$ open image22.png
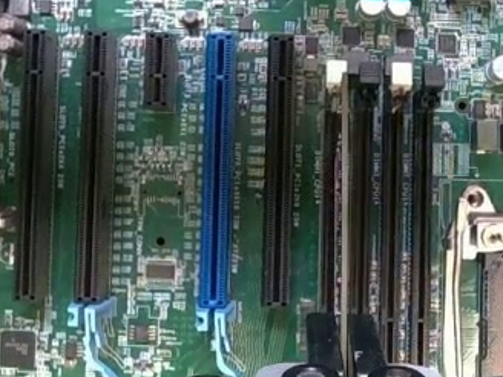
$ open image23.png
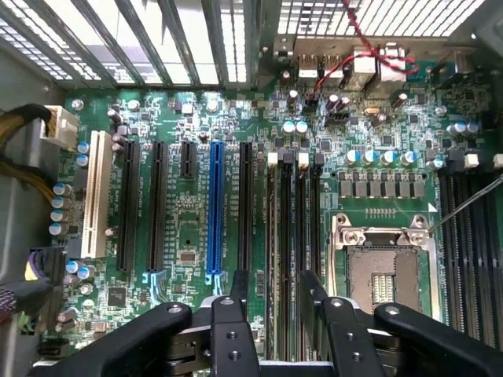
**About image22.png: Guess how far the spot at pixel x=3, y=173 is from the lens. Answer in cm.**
21.2 centimeters

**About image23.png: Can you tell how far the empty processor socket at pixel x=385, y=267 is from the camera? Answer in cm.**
21.2 centimeters

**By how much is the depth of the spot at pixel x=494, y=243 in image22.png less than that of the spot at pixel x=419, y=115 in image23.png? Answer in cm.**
3.1 centimeters

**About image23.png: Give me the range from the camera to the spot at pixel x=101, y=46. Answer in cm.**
18.1 centimeters

